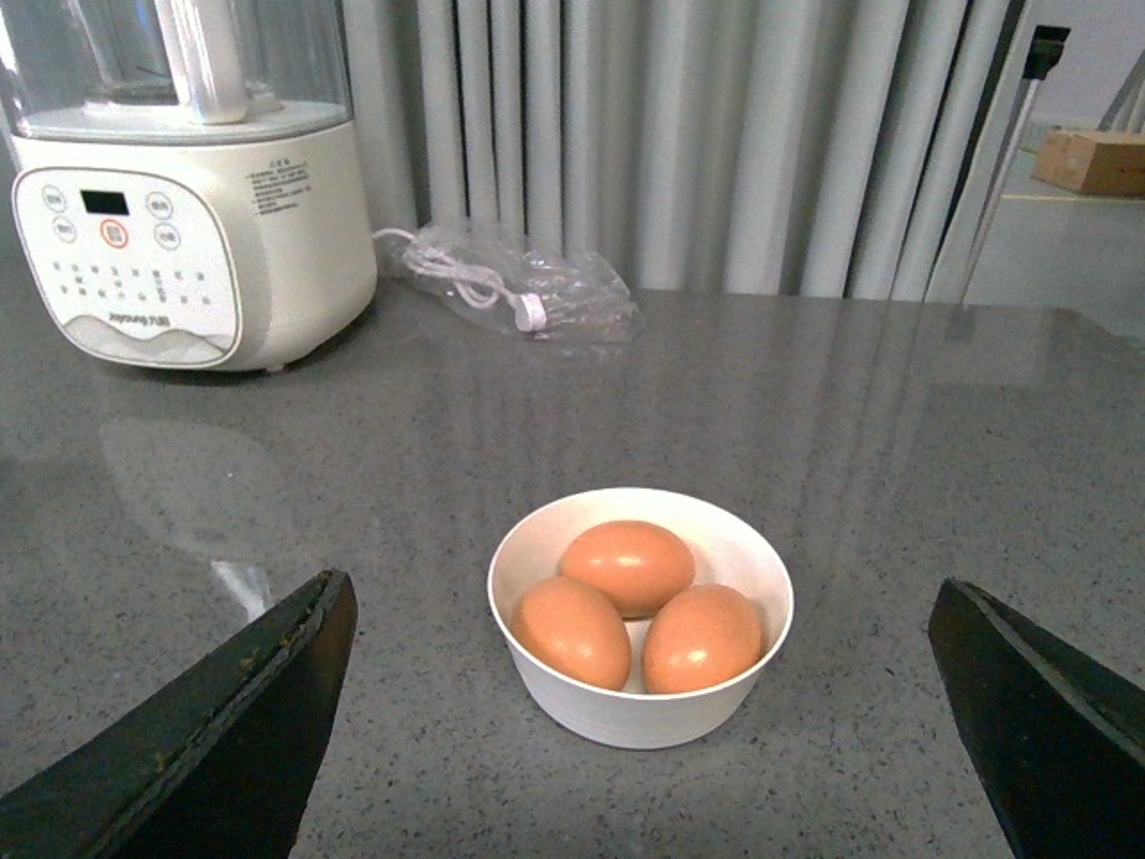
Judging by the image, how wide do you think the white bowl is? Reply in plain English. My estimate is 0.114 meters.
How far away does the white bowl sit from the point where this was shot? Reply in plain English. About 0.244 meters from the camera.
